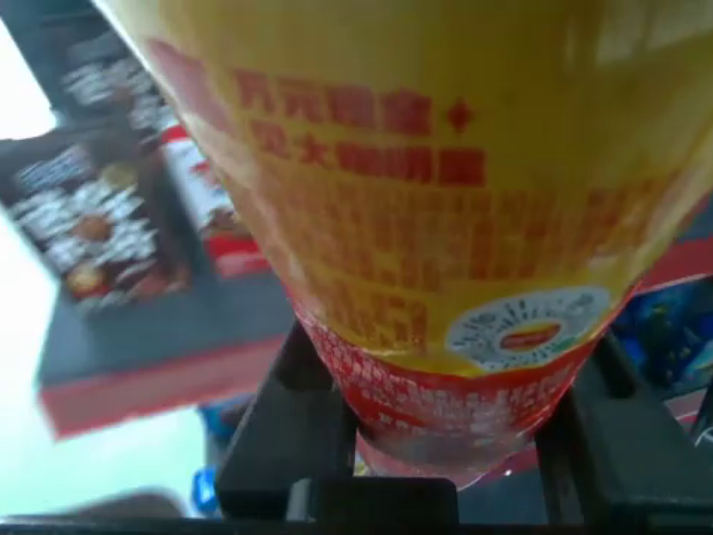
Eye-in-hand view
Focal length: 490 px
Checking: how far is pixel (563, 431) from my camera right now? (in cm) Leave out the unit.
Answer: 8
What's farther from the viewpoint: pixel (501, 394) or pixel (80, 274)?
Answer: pixel (80, 274)
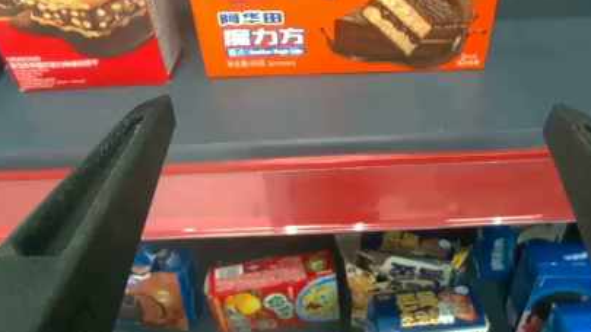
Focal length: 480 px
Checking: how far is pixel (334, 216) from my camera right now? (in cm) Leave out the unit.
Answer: 22
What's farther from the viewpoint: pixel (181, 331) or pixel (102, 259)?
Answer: pixel (181, 331)
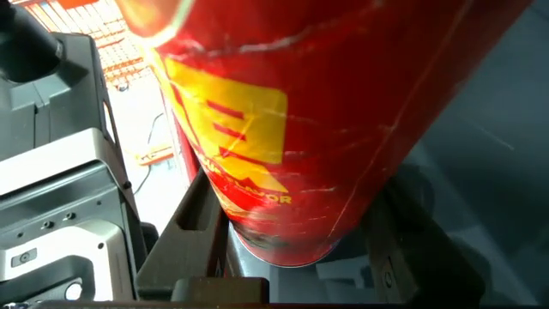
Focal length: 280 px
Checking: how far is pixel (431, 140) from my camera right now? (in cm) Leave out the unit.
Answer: 19
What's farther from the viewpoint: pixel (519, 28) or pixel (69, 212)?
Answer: pixel (69, 212)
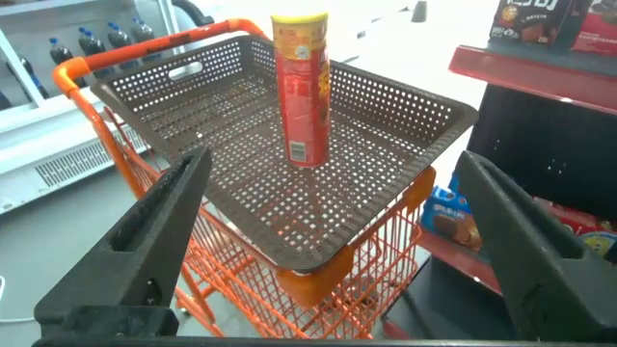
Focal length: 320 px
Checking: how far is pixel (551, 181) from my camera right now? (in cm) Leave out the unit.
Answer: 58
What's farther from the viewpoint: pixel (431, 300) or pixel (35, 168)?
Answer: pixel (35, 168)
